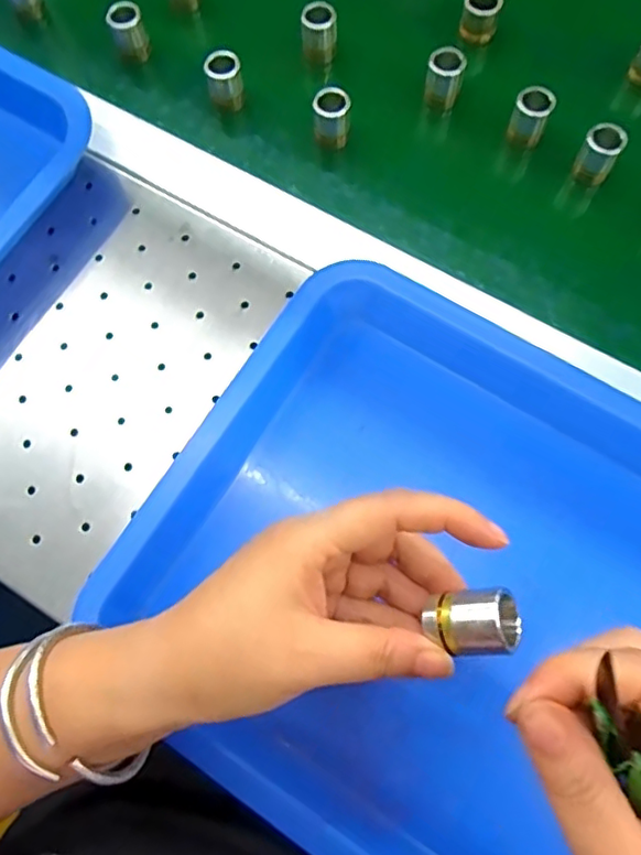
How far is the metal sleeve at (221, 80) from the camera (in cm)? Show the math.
Opposite edges: (219, 49), (227, 111)
True size: about 4.2 cm
Apparent size = sqrt((227 - 219)^2 + (111 - 49)^2) = 63 px
Focal length: about 620 px
Depth = focal length * true size / apparent size = 620 * 4.2 / 63 = 41.3 cm
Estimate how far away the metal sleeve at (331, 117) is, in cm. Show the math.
Opposite edges: (331, 86), (331, 149)
True size: about 4.2 cm
Apparent size = 149 - 86 = 63 px
Depth = focal length * true size / apparent size = 620 * 4.2 / 63 = 41.3 cm
